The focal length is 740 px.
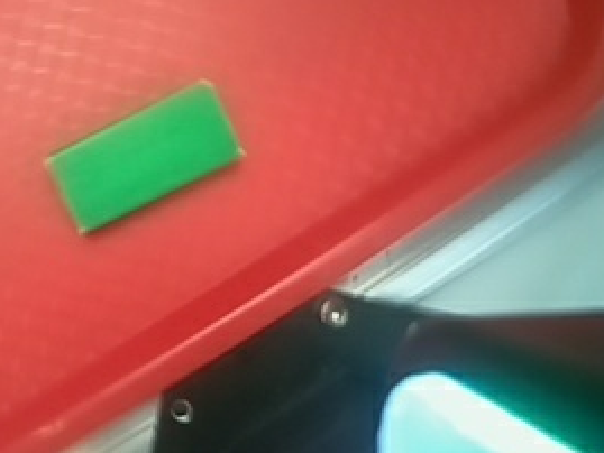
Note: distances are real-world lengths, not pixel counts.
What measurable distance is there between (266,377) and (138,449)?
5.2cm

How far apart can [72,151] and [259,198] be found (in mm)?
68

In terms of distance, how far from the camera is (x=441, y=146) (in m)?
0.279

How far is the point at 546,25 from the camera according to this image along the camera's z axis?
0.288m

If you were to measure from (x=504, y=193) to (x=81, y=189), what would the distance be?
0.468 ft

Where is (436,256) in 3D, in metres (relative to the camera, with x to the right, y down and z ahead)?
(0.045, 0.010, 0.267)

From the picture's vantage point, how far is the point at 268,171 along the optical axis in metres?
0.267

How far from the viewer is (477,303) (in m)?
0.295

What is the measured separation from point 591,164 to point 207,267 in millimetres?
137

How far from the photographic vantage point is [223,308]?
253mm

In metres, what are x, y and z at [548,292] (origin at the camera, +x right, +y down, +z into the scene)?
(0.091, 0.024, 0.303)

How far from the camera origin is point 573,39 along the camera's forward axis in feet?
0.938

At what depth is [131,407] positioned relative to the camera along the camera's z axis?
24.6 cm

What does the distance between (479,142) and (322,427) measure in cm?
11.3

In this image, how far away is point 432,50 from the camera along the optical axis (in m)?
0.279

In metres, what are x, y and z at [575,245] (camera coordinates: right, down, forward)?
(0.102, 0.007, 0.305)

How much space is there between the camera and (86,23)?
25.3cm

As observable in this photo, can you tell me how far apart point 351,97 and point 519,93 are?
61 mm
